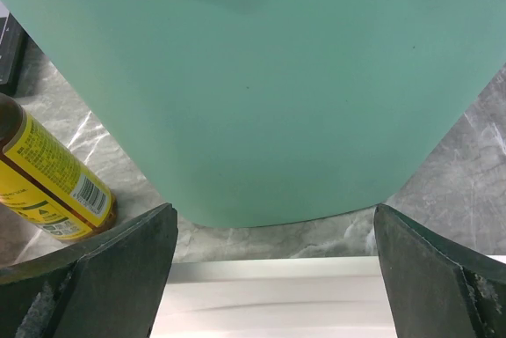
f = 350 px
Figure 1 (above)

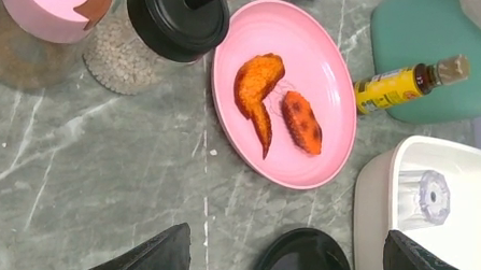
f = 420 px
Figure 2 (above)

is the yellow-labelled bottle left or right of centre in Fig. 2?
right
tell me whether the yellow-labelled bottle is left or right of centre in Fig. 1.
left
